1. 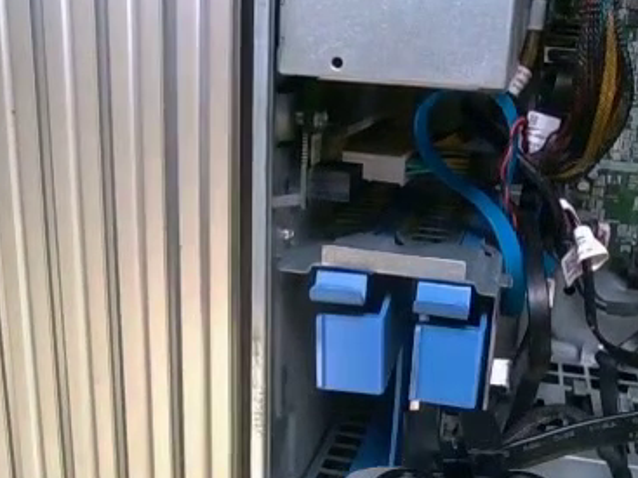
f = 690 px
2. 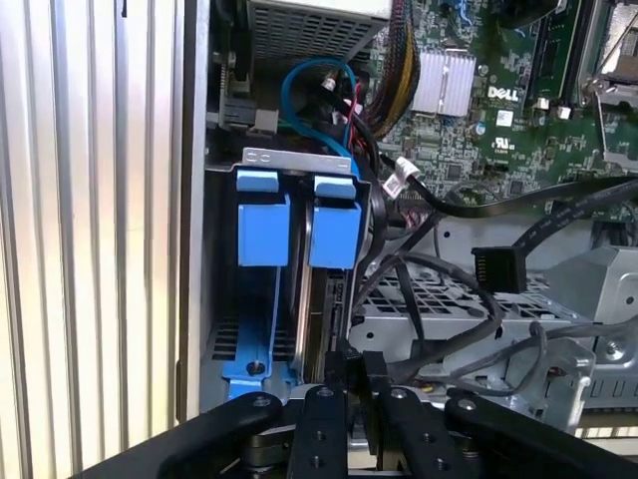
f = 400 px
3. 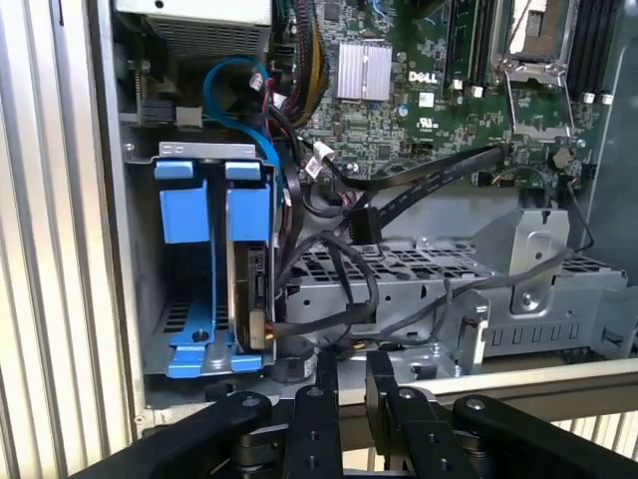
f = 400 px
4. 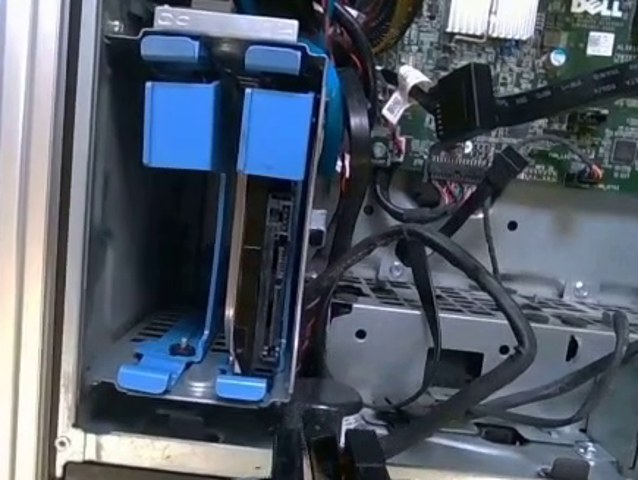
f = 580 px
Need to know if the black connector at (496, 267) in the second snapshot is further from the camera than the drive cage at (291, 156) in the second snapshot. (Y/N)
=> N
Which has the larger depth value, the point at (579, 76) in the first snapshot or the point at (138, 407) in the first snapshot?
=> the point at (138, 407) in the first snapshot
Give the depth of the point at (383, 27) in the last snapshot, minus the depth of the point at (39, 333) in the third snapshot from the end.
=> -6.0 cm
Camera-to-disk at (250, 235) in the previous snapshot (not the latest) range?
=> 19.8 cm
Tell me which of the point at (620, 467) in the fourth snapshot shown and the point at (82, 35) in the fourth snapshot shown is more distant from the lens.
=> the point at (620, 467) in the fourth snapshot shown
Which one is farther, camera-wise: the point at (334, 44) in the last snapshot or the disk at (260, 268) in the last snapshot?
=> the point at (334, 44) in the last snapshot
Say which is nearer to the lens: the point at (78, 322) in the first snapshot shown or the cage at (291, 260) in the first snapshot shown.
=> the cage at (291, 260) in the first snapshot shown
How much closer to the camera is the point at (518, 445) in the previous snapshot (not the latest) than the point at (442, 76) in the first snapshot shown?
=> 8.8 cm
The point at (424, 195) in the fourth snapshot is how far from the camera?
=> 33.2 cm
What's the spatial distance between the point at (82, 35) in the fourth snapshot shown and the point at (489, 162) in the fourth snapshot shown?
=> 22.0 cm
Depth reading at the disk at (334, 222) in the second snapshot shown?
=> 16.6 cm
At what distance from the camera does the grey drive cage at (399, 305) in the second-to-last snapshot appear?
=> 29.3 cm
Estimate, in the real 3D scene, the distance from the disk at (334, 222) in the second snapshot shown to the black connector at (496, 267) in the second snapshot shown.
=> 6.8 cm
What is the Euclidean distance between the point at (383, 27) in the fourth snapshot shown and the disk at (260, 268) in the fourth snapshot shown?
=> 12.4 cm
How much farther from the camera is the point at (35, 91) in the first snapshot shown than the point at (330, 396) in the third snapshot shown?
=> 29.3 cm
